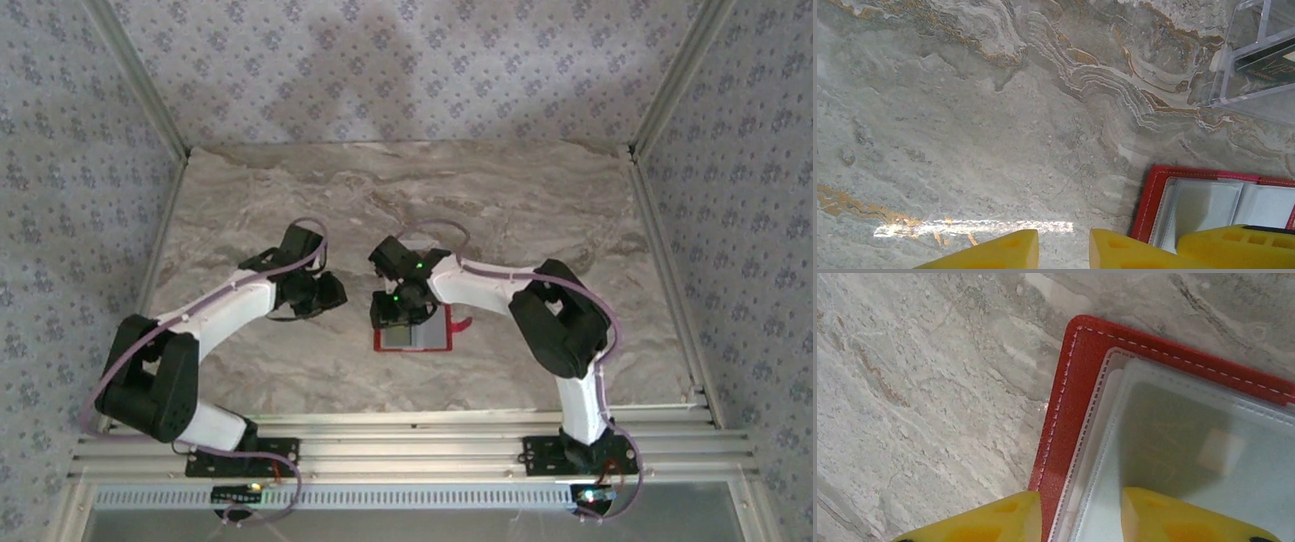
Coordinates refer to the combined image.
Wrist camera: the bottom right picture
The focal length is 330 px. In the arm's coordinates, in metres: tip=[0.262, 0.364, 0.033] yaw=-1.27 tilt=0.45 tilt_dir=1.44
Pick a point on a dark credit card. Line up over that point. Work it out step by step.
Dark credit card: at (1178, 432)
Spot straight below the gripper: (1092, 489)
Offset right in the picture ≈ 0.024 m
Offset up in the picture ≈ 0.023 m
Picture right, in the arm's axes = (cos(yaw), sin(yaw)) = (cos(-1.27), sin(-1.27)) = (0.296, -0.955)
Picture up, in the arm's axes = (-sin(yaw), cos(yaw)) = (0.955, 0.296)
Move = offset right · picture right + offset up · picture up = 0.024 · (0.296, -0.955) + 0.023 · (0.955, 0.296) = (0.029, -0.016) m
Goal = tip + move = (0.262, 0.364) + (0.029, -0.016) = (0.291, 0.348) m
Length of the move = √(0.029² + (-0.016)²) = 0.033 m
Lined up to begin with (within 0.02 m)? 0.033 ≥ 0.02, so no
